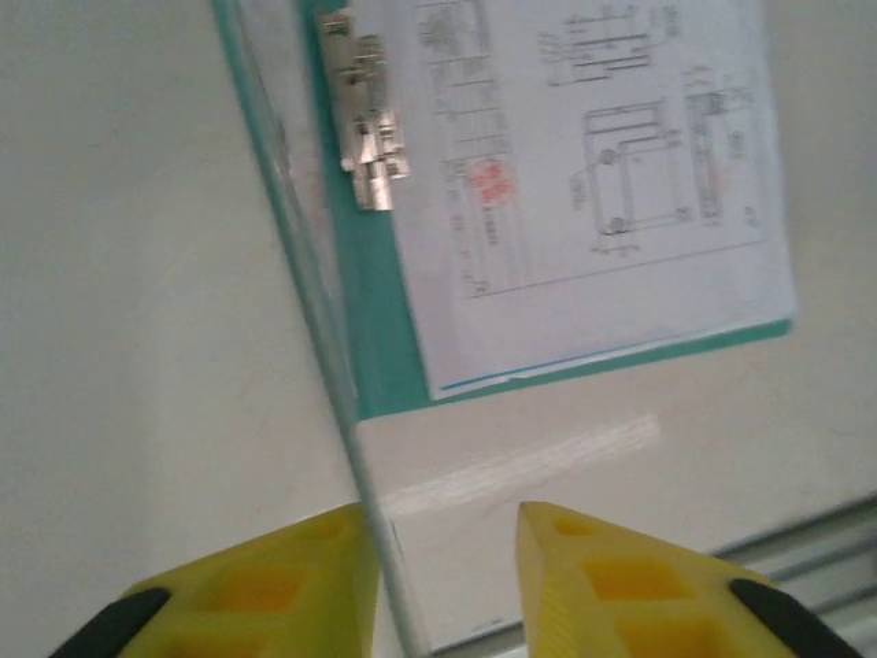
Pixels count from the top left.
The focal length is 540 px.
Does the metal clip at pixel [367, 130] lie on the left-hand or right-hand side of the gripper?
Left.

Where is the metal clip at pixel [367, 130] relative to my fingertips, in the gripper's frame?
Left: 3.9 cm, up: 4.5 cm, forward: 21.3 cm.

